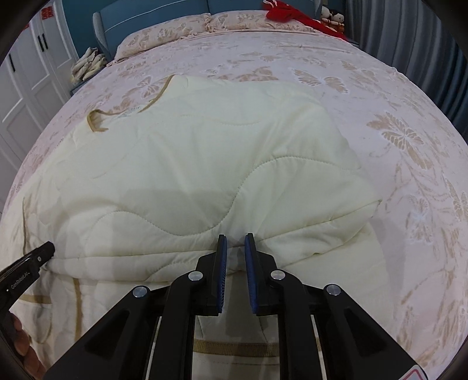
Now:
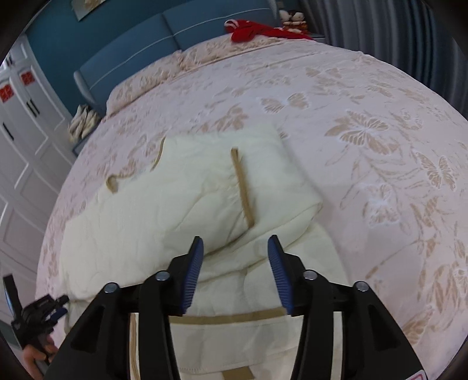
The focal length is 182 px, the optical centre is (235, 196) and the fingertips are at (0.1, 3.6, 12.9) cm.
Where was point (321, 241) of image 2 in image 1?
[372, 251]
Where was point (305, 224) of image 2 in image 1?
[361, 224]
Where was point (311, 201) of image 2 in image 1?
[373, 195]
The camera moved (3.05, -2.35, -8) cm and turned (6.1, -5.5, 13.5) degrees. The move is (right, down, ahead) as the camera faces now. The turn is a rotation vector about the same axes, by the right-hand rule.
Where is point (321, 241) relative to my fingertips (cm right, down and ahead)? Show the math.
Same point in image 1: (372, 251)
Lens distortion: too large to triangulate
Estimated depth ~ 16.4 cm
Right of the camera ~ 8.6 cm
Down from the camera ~ 4.6 cm
Offset = (right, down, depth) - fingertips = (8.6, 4.6, 16.4) - (0.1, 3.6, 12.9) = (8.5, 1.0, 3.5) cm
Between the fingers? no
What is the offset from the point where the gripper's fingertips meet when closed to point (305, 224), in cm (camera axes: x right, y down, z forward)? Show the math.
Same point in image 1: (361, 224)
Lens distortion: too large to triangulate
Estimated depth ~ 16.8 cm
Right of the camera ~ 6.9 cm
Down from the camera ~ 2.8 cm
Offset = (right, down, depth) - fingertips = (6.9, 2.8, 16.8) - (0.1, 3.6, 12.9) = (6.8, -0.8, 3.9) cm
Between the fingers? no
